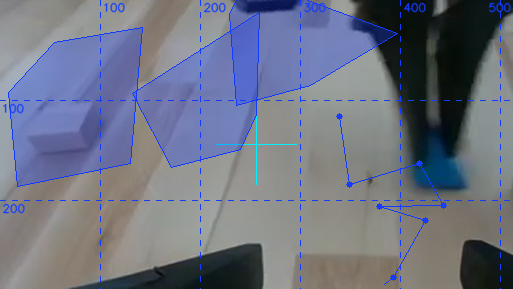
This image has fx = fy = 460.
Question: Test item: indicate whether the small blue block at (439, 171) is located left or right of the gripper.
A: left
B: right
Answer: B

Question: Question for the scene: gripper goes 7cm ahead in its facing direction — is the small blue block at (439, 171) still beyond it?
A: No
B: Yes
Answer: B

